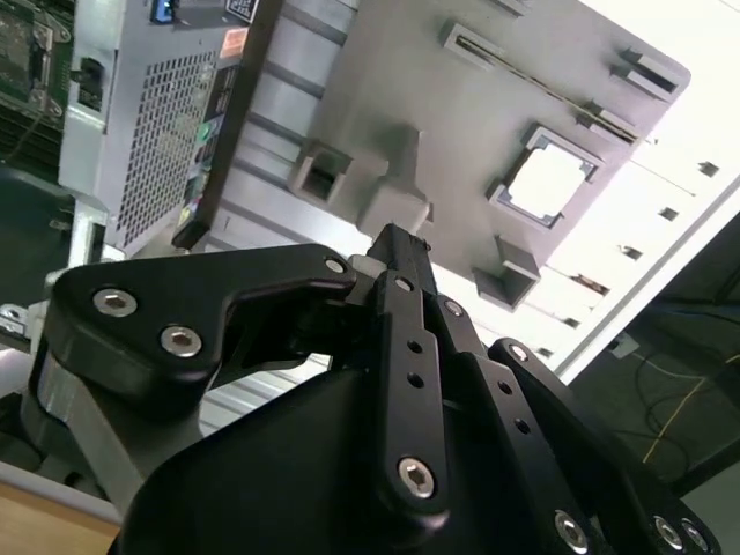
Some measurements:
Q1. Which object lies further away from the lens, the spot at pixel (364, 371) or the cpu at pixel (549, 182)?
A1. The cpu at pixel (549, 182)

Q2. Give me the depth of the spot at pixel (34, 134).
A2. 35.2 centimetres

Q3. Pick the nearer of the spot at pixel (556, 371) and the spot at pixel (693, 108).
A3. The spot at pixel (693, 108)

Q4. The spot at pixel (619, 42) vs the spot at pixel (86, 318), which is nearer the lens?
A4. The spot at pixel (86, 318)

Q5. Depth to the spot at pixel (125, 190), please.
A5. 23.5 centimetres

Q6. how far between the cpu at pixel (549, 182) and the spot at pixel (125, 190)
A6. 27.5 centimetres

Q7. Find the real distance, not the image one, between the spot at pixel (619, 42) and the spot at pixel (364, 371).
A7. 31.3 centimetres

